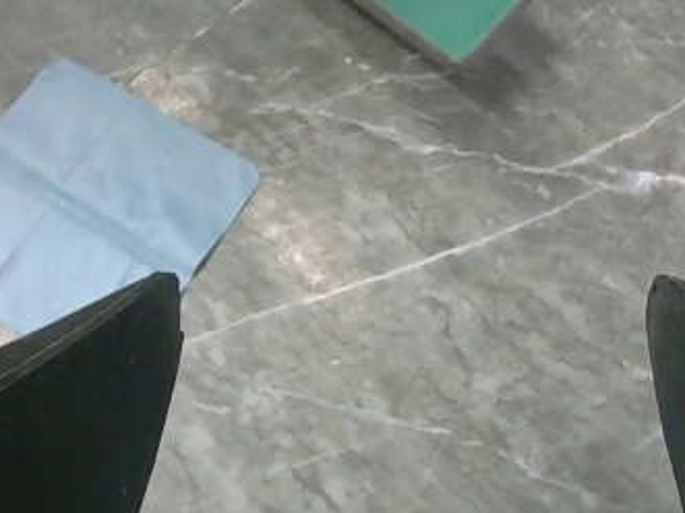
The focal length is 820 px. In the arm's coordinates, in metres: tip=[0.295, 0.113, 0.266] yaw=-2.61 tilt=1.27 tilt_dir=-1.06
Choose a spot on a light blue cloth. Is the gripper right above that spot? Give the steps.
Light blue cloth: pixel (85, 193)
Where the gripper would land: (405, 438)
Offset right in the picture ~ -0.169 m
Offset up in the picture ~ 0.120 m
Picture right, in the arm's axes = (cos(yaw), sin(yaw)) = (cos(-2.61), sin(-2.61)) = (-0.862, -0.507)
Picture up, in the arm's axes = (-sin(yaw), cos(yaw)) = (0.507, -0.862)
Move = offset right * picture right + offset up * picture up = -0.169 * (-0.862, -0.507) + 0.120 * (0.507, -0.862) = (0.207, -0.018) m
New position = tip + move = (0.295, 0.113) + (0.207, -0.018) = (0.502, 0.095) m
Length of the move = sqrt(0.207**2 + (-0.018)**2) = 0.208 m
Lined up (within 0.02 m)? 0.208 >= 0.02, so no
